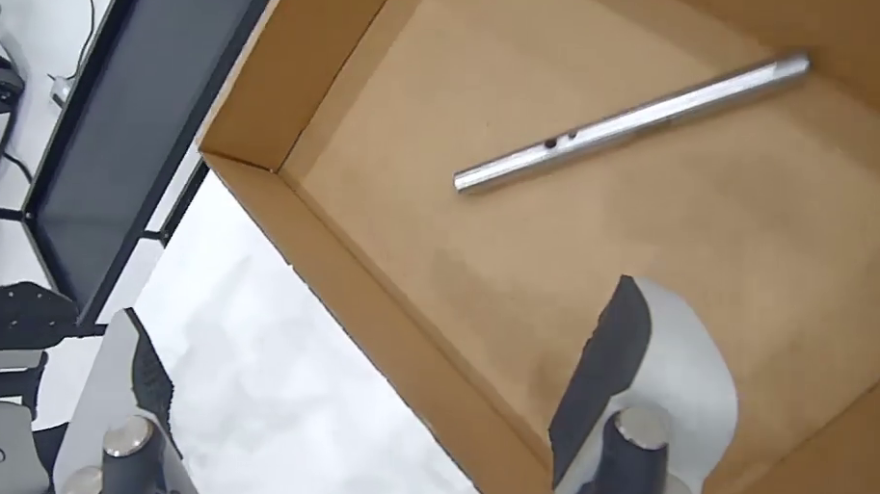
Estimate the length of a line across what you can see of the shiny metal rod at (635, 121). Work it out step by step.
Physical size ≈ 15.8 cm
Opposite edges: (454, 184), (810, 62)
Size in the image = sqrt((810 - 454)^2 + (184 - 62)^2) = 376 px
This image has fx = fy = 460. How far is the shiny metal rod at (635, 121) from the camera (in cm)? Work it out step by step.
Distance = focal length * physical size / size in the image = 460 * 15.8 / 376 = 19.3 cm
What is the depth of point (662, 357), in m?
0.081
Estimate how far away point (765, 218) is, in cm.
18.7
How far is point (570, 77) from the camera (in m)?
0.230
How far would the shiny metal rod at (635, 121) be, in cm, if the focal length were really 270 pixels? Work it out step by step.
Distance = focal length * physical size / size in the image = 270 * 15.8 / 376 = 11.3 cm
